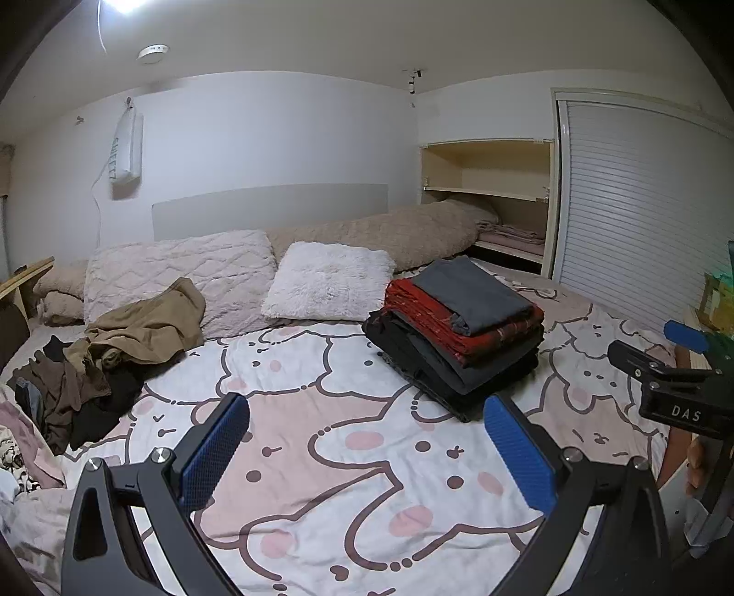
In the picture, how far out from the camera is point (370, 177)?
52.75 inches

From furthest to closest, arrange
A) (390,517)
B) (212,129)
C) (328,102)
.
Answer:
(328,102) > (212,129) > (390,517)

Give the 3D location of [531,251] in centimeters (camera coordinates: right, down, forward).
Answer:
(78.0, -29.0, 111.3)

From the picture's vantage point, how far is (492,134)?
0.995 meters

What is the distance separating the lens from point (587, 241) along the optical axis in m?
0.840

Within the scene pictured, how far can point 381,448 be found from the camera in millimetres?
413

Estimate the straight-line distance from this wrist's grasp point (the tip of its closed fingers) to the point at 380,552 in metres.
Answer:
0.277

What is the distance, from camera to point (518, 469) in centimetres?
7.7

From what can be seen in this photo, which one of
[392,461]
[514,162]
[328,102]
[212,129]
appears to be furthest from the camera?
[514,162]

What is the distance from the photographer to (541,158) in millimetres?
1051

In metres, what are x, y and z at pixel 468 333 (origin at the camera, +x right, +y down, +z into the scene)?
(0.161, 0.030, 0.413)

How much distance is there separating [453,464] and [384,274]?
59.9 centimetres

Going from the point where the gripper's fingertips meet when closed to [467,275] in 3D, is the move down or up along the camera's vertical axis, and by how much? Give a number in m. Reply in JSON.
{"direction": "up", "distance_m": 0.115}

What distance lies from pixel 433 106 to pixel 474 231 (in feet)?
2.488

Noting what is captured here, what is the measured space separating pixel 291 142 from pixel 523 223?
1252 millimetres

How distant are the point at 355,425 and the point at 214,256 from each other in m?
0.692

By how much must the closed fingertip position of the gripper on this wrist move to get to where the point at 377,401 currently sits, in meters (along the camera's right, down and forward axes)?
(0.027, 0.133, 0.390)

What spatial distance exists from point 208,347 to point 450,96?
1.564 m

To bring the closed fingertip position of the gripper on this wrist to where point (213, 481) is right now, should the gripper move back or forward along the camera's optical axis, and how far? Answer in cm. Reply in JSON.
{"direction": "back", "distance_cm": 5.7}

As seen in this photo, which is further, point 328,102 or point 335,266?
point 328,102

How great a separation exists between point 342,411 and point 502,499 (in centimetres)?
31.7

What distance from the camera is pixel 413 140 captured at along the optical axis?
1.381m

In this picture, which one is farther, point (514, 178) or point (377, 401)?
point (514, 178)

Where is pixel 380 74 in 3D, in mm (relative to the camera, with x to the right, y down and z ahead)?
(83, -1167, 997)

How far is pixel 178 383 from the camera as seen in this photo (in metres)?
0.539

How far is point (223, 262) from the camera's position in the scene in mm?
803

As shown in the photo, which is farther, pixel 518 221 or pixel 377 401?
pixel 518 221
